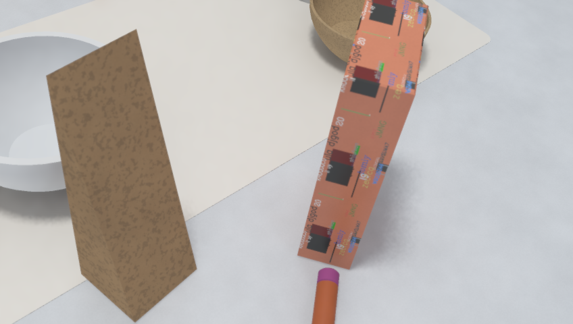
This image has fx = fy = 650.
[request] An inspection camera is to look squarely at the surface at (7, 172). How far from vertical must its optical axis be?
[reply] 85 deg
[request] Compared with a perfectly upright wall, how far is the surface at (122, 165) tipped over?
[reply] 17 deg
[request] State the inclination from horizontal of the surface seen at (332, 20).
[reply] 48 deg
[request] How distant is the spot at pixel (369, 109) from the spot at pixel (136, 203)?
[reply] 4.7 in
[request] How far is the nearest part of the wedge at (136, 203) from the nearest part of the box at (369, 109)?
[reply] 2.3 in
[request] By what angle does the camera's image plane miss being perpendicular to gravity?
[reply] 43 deg
